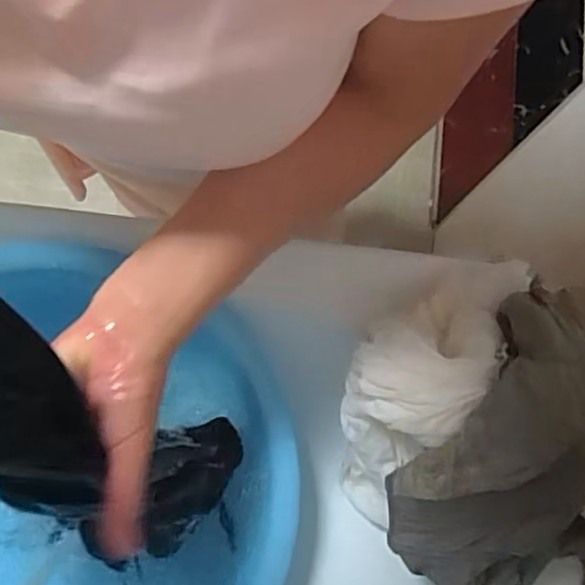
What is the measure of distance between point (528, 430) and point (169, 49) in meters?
0.309

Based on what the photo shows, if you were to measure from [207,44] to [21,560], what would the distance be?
0.451m

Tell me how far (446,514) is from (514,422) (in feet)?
0.239

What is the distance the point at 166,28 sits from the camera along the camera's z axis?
233mm

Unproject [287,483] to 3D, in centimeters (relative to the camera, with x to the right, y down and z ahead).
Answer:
(-0.4, 15.1, 50.2)

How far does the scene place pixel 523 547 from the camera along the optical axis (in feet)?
1.336

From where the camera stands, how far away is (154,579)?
1.659ft

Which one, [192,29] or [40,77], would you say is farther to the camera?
[40,77]

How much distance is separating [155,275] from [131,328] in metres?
0.032

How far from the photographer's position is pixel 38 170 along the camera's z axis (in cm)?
129.0

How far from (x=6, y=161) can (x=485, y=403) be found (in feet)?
3.717

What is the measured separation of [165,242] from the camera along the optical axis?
14.05 inches

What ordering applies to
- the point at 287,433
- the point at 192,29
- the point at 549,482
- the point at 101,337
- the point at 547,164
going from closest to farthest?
the point at 192,29 < the point at 101,337 < the point at 549,482 < the point at 287,433 < the point at 547,164

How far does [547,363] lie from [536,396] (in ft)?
0.070

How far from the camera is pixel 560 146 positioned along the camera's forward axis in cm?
76.4

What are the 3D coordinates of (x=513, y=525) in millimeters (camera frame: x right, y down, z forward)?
(139, 146, 405)

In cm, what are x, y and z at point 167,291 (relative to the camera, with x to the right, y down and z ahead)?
(-6.9, -0.1, 35.1)

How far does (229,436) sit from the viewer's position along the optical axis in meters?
0.481

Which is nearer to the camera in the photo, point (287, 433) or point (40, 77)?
point (40, 77)

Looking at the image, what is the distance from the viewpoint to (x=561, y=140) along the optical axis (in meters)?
0.762

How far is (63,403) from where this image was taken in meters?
0.305

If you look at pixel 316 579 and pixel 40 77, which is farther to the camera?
pixel 316 579

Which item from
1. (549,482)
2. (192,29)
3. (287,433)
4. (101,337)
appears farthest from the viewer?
(287,433)
